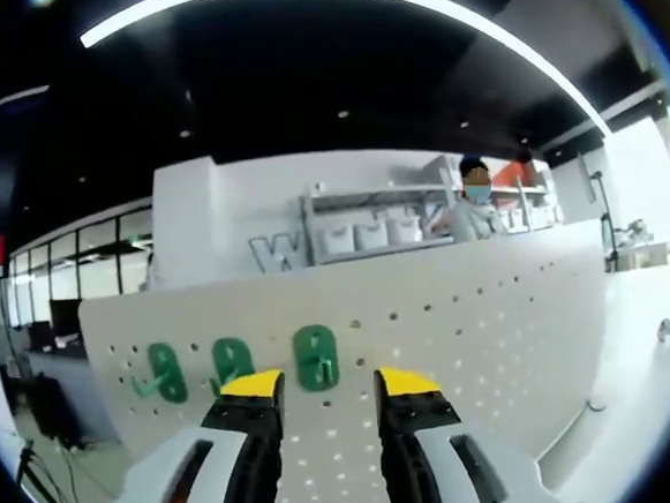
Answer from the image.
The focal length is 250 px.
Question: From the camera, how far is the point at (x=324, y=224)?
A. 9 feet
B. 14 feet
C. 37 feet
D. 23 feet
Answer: A. 9 feet

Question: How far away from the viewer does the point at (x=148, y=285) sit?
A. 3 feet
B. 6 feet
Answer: B. 6 feet

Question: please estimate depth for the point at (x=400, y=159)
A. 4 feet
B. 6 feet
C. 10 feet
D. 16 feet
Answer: C. 10 feet

